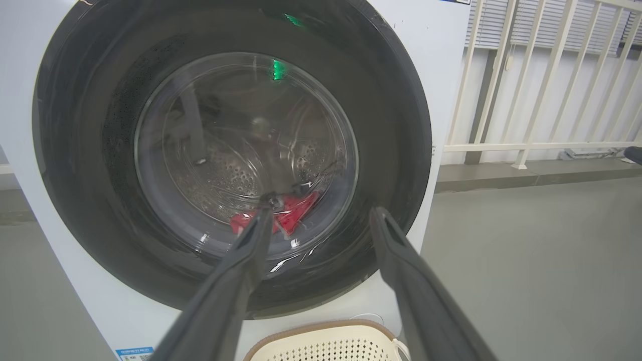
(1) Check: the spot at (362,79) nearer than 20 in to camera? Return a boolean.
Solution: true
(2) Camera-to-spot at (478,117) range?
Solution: 56.8 in
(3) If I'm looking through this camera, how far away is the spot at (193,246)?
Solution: 14.7 in
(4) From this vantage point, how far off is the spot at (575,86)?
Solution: 52.0 in
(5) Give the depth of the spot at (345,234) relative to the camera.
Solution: 14.9 in
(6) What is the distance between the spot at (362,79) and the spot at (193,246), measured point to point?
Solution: 13.5 in
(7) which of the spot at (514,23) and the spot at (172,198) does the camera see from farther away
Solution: the spot at (514,23)
